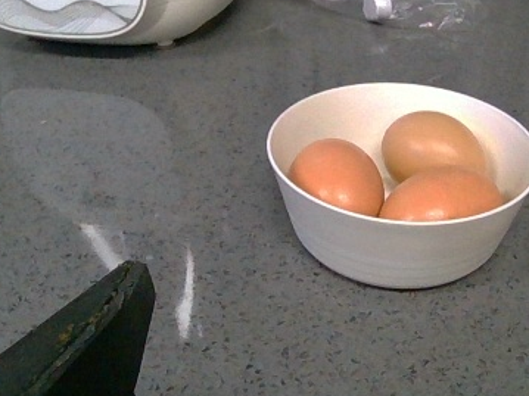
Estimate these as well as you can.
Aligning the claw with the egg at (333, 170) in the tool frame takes 0.8 centimeters left and 6.3 centimeters down.
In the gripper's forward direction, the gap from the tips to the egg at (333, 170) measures 13.6 centimeters.
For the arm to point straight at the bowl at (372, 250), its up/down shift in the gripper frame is 7.8 centimeters down.
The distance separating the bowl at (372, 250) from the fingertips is 12.7 centimeters.
